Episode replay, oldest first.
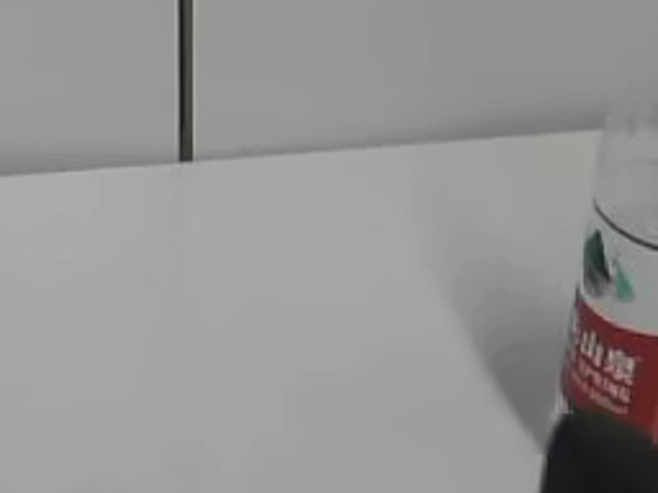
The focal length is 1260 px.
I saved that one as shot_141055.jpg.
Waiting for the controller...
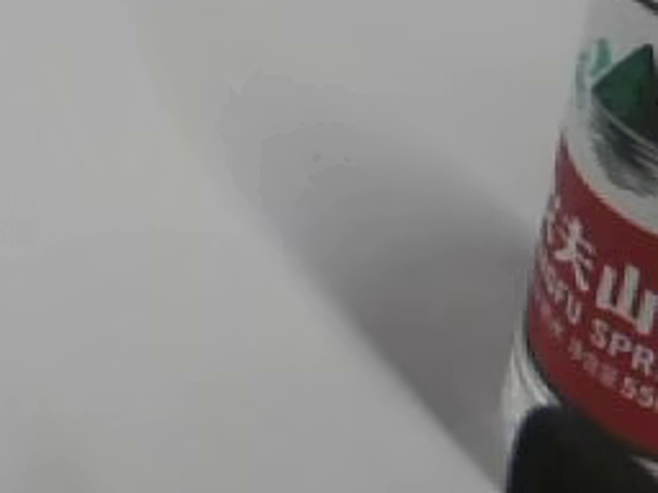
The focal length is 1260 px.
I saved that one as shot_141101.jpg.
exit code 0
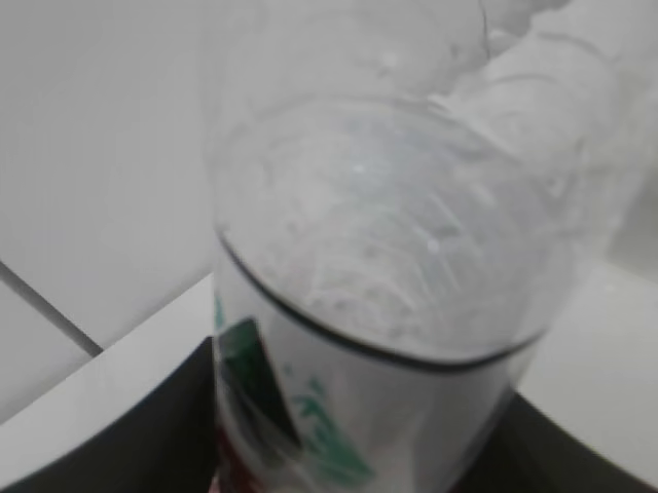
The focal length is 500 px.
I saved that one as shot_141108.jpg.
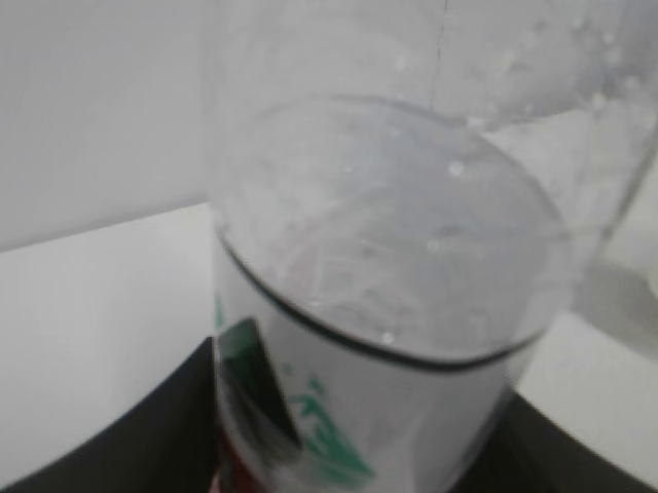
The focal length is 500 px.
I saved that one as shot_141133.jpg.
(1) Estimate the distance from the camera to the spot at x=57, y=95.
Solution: around 13.0 in
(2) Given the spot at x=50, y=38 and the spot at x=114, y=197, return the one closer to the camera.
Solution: the spot at x=50, y=38
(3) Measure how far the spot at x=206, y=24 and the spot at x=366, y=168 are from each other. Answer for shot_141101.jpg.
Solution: around 3.9 in
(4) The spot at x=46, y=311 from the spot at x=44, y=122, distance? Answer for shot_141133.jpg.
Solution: around 5.0 in
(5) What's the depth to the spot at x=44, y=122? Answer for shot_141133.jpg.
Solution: around 13.1 in
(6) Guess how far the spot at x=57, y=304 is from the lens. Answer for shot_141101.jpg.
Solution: around 13.1 in
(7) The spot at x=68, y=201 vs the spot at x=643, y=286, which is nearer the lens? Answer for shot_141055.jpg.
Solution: the spot at x=643, y=286
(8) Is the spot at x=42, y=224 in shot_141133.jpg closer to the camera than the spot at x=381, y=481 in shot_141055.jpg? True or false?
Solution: true
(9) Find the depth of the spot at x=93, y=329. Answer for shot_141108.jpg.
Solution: around 14.2 in
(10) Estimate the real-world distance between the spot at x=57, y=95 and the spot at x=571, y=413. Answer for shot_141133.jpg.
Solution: around 14.2 in
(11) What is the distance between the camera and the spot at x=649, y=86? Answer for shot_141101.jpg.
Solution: around 8.8 in
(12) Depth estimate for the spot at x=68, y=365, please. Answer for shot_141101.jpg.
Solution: around 12.4 in
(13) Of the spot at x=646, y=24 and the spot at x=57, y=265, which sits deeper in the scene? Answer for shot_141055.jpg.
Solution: the spot at x=646, y=24
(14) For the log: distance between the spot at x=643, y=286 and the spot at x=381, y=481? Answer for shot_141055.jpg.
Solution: around 5.3 in
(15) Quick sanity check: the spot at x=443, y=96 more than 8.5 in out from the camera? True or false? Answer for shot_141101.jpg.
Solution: true
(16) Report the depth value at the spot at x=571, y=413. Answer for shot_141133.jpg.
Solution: around 10.6 in
